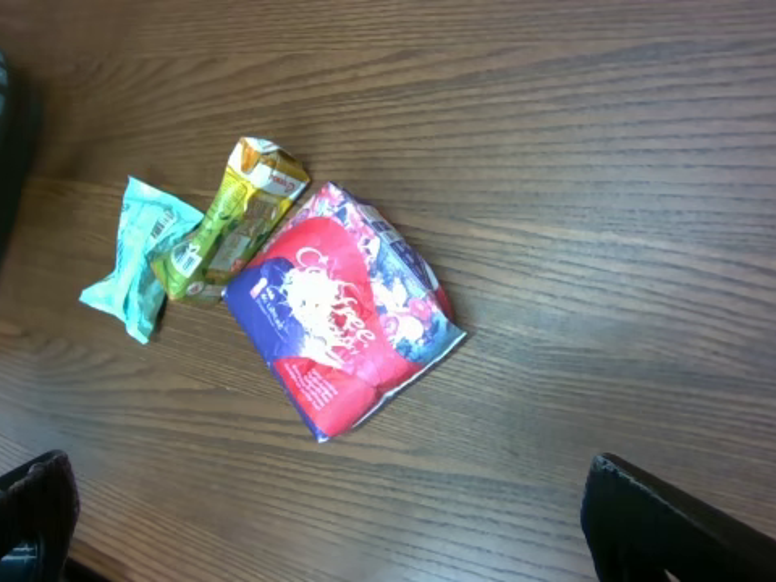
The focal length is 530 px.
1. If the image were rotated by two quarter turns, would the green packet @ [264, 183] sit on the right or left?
Right
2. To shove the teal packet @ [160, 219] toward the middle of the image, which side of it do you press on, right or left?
Left
